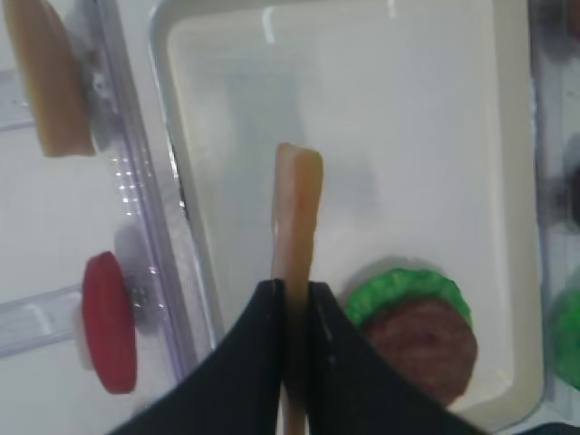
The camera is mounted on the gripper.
est. distance the surface at column 438, row 193 to the white tray at column 435, row 109 ... 6.2 cm.
estimated 3D distance, the surface at column 20, row 257 to the surface at column 198, row 363 ... 13.3 cm.
the white tray at column 435, row 109 range from camera ... 32.3 cm.
depth at the surface at column 198, row 363 ... 31.0 cm.
the surface at column 20, row 257 z-depth ... 27.7 cm.
depth of the surface at column 475, row 237 ... 34.9 cm.
the surface at column 222, row 166 or the surface at column 555, row 300 in front ... The surface at column 222, row 166.
